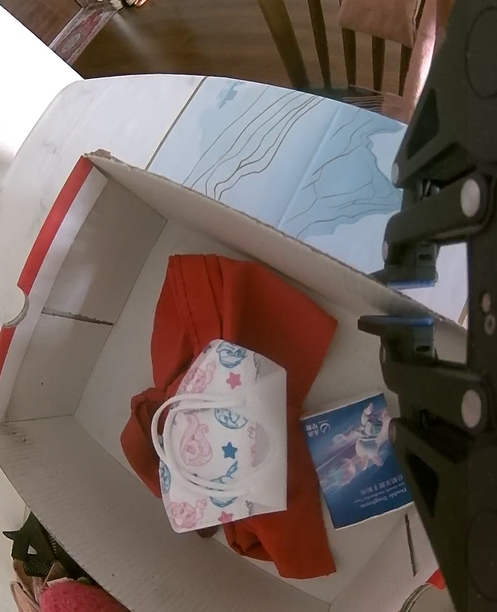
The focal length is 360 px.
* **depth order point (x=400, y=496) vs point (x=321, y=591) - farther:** point (x=321, y=591)
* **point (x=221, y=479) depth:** 17cm
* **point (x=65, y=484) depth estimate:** 21cm
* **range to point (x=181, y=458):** 18cm
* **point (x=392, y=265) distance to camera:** 10cm
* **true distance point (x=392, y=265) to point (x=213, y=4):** 205cm
